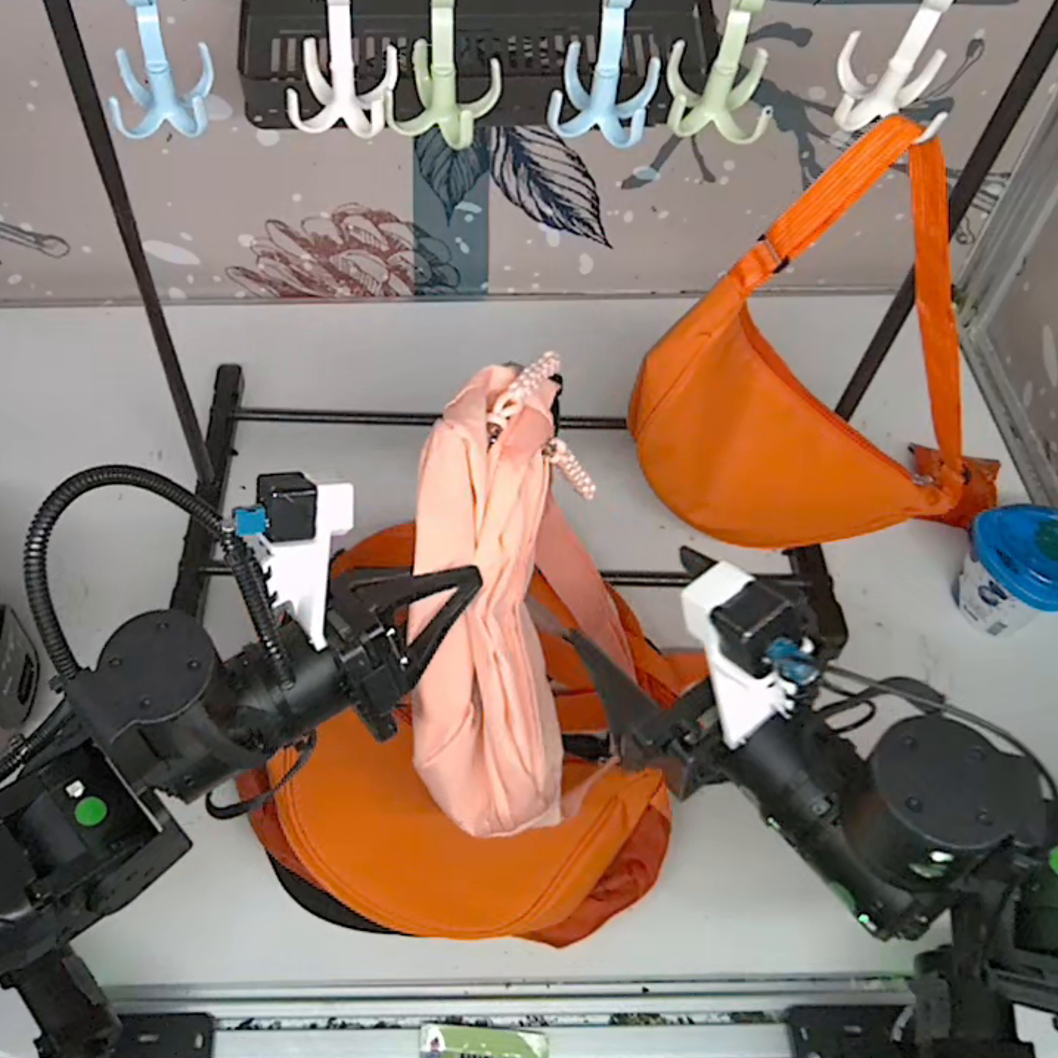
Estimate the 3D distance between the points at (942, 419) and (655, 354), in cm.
23.5
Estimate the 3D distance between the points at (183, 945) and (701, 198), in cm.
87.7
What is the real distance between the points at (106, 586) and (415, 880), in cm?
42.0
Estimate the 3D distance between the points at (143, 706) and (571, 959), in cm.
45.5
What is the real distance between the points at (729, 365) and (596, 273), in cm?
40.1
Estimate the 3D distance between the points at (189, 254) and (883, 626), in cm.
81.8
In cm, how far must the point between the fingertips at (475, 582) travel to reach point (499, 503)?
4.9
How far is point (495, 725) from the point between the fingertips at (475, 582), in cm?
8.3
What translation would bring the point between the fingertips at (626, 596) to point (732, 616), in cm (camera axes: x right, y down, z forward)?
2.2, -1.6, -12.9
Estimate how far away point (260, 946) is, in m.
0.814
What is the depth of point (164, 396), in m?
0.942
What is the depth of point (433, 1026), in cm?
76.7
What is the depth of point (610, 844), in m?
0.770
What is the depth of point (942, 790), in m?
0.443
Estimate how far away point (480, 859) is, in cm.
74.7
